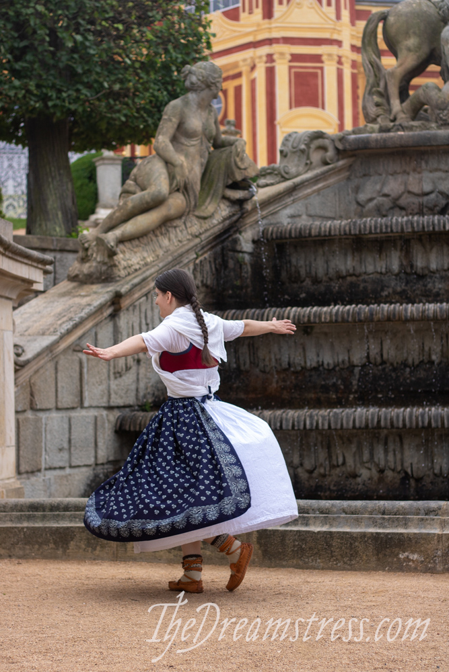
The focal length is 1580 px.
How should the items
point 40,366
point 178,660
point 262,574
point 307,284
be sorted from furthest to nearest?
point 307,284
point 40,366
point 262,574
point 178,660

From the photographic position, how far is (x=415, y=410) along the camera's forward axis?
10.5 meters

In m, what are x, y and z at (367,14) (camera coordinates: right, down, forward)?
(5.40, -12.19, 59.91)

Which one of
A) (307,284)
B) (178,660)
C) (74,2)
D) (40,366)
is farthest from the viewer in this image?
(74,2)

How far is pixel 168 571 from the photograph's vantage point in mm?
7841

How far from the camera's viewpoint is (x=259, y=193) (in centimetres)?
1561

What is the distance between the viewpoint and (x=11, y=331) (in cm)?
988

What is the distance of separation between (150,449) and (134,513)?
41 cm

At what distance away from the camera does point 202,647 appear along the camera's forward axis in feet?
17.6

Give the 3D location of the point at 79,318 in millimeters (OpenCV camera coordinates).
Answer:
(-1066, -126, 11607)

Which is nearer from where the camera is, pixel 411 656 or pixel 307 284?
pixel 411 656

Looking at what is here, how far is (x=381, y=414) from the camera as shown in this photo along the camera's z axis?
10541mm

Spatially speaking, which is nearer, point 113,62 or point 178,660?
point 178,660

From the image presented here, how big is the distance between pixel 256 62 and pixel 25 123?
34.2 meters

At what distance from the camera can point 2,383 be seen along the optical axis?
9.52 metres

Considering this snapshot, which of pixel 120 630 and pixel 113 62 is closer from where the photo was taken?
pixel 120 630

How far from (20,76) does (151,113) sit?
267 centimetres

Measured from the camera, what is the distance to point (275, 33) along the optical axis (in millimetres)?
56710

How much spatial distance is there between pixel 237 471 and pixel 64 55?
1629 cm

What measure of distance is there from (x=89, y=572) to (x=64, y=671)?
279cm

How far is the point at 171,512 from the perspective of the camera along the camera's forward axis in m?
6.49

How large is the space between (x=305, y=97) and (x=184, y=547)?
50.9m

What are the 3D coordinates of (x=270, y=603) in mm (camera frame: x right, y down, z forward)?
(185, 1081, 6390)
